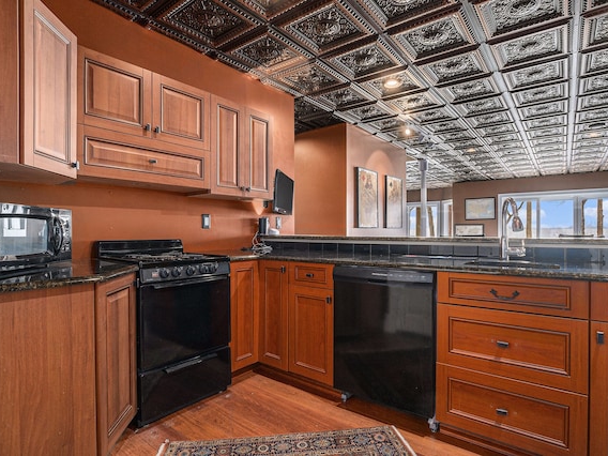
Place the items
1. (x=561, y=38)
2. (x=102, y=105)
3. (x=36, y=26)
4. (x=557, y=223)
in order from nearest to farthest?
(x=36, y=26)
(x=102, y=105)
(x=561, y=38)
(x=557, y=223)

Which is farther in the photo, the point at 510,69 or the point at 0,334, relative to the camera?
the point at 510,69

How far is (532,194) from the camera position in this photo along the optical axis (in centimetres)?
918

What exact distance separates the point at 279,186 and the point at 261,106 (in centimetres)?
86

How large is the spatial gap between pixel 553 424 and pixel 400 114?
372 cm

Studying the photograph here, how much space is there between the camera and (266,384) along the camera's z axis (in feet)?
8.31

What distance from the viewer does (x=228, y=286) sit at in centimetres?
241

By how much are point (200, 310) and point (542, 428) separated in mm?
1950

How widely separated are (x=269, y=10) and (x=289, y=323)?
2274 millimetres

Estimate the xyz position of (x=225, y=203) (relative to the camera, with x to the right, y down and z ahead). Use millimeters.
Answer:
(-751, -230, 3234)

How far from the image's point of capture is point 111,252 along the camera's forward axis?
2.36 meters

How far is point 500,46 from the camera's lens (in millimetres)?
2839

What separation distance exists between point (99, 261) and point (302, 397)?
1.60m

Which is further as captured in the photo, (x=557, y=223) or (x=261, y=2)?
(x=557, y=223)

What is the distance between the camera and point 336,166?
477 cm

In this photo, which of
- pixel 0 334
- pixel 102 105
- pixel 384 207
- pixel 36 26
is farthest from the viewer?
pixel 384 207

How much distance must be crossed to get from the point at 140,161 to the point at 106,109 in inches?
13.8

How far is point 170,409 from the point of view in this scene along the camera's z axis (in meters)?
2.04

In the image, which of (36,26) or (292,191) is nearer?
(36,26)

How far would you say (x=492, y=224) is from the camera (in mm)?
9618

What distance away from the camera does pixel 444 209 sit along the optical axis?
36.4 ft

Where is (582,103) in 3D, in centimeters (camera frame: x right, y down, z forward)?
(335, -150, 408)

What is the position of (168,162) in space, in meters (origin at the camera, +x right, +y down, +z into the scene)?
(-0.95, -0.46, 2.38)
